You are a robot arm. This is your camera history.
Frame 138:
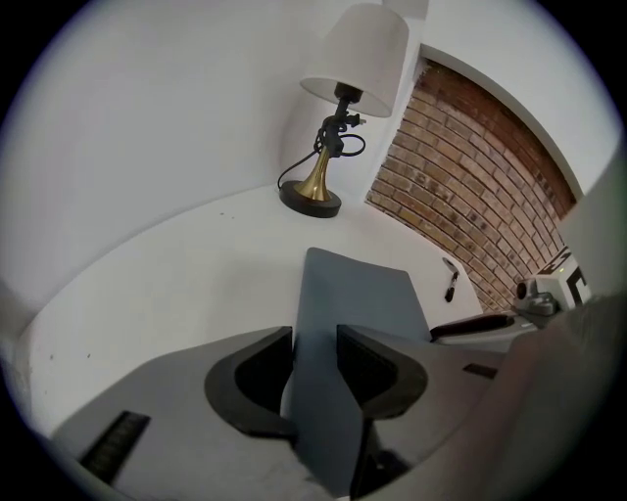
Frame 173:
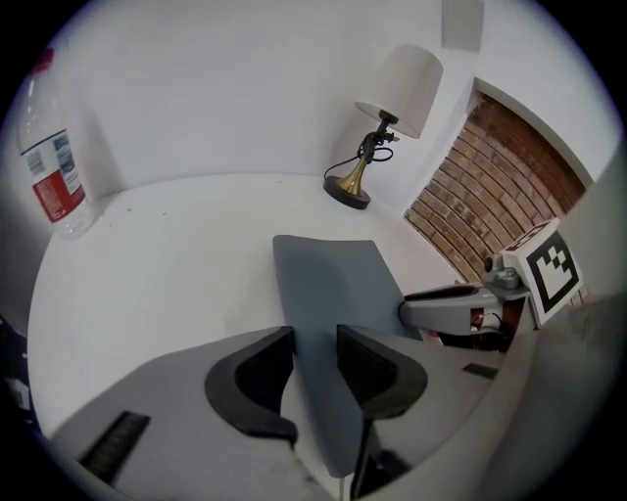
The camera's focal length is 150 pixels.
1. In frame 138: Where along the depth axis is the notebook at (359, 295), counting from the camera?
~138 mm.
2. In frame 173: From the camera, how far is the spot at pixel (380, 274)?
~186 mm.
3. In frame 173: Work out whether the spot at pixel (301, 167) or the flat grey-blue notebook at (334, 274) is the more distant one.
The spot at pixel (301, 167).
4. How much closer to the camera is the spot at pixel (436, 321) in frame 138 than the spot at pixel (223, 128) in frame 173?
26 mm.
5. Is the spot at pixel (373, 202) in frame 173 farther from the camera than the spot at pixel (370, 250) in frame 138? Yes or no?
Yes.
